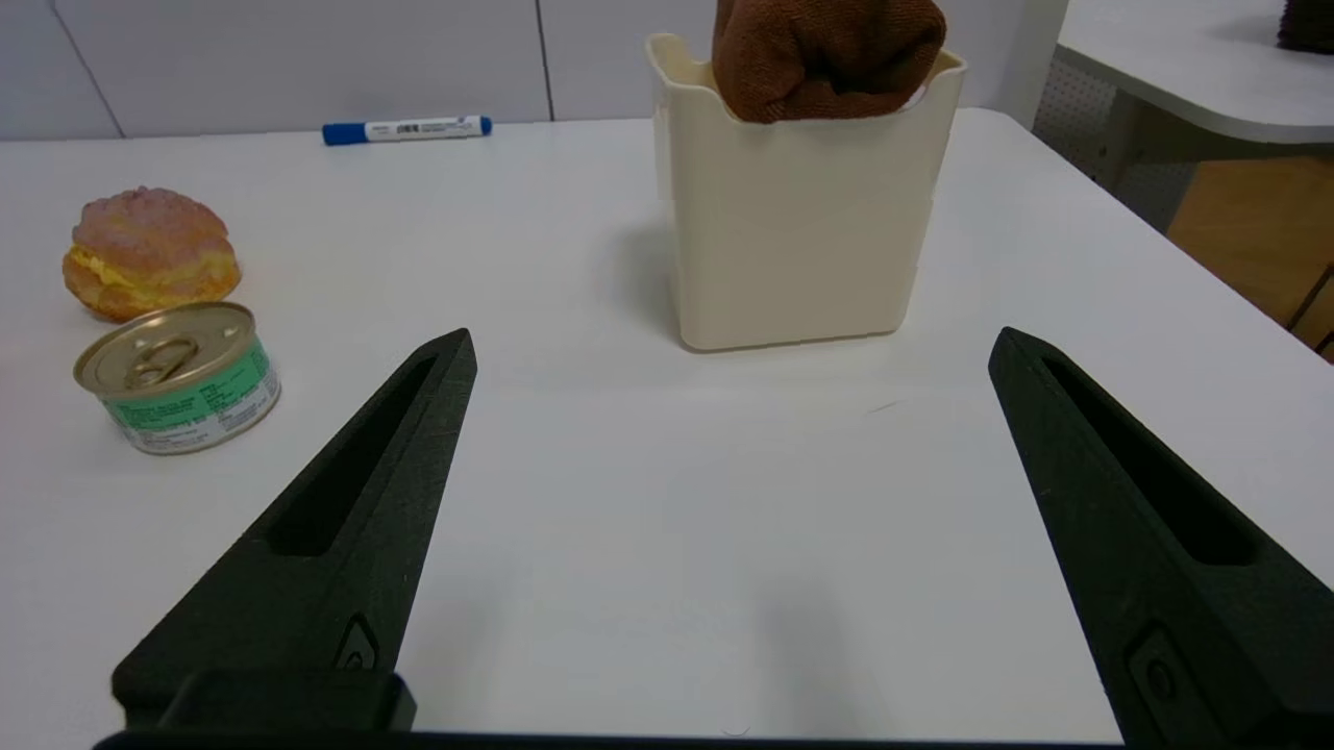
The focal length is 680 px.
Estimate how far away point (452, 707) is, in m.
0.194
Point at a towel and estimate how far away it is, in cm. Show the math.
Position in the image: (817, 58)
Endpoints: (713, 61), (934, 61)
Span in pixels = 934 - 713 = 221 px
Actual span ≈ 8.1 cm
Distance = focal length · actual span / span in pixels = 680 · 8.1 / 221 = 24.9 cm
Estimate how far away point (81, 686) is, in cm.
20.4
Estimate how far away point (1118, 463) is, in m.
0.085
